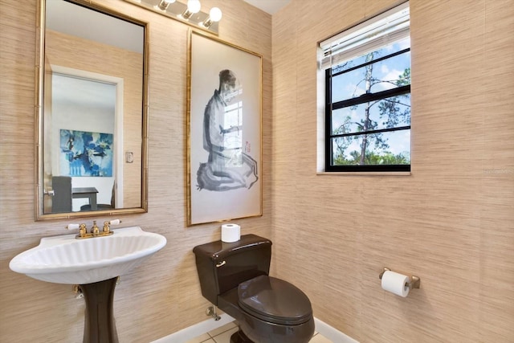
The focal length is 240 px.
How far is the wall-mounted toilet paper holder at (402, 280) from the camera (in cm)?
127.1
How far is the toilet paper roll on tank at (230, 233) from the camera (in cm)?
177.3
